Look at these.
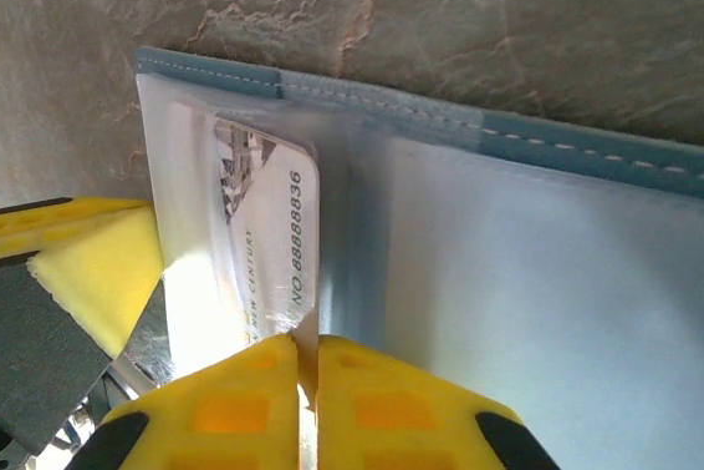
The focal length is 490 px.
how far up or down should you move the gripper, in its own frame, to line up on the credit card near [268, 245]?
1.9 cm up.
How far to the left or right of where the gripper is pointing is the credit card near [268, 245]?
0.9 cm left.
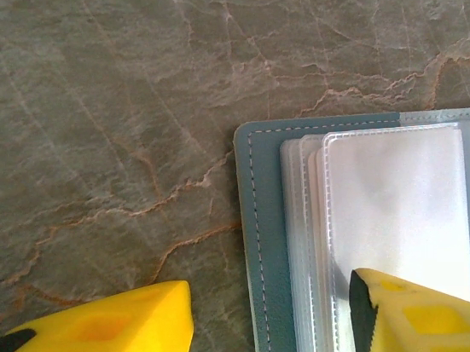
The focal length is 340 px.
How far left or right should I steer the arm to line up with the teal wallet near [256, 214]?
0.5 cm left.
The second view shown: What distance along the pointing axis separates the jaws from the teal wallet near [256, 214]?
0.9 cm.
